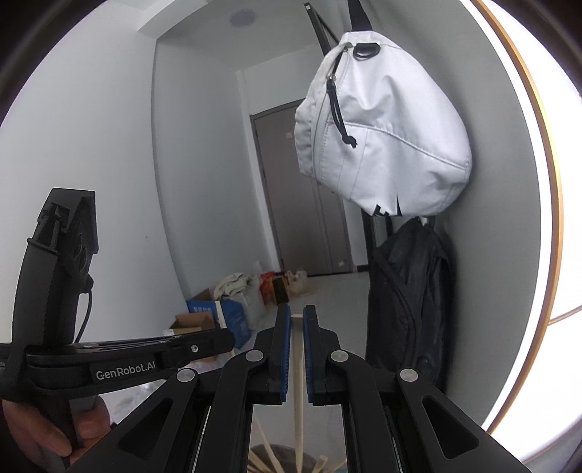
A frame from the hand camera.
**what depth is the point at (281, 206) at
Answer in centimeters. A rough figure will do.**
Somewhere near 255 cm.

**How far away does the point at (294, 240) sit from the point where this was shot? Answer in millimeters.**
Its depth is about 2615 mm.

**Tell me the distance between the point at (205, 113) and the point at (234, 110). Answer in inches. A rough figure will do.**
My estimate is 24 in.

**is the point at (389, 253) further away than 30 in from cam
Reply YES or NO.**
NO

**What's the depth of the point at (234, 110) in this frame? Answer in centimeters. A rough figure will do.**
215 cm from the camera.

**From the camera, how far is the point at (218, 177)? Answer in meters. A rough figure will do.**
About 1.85 m.

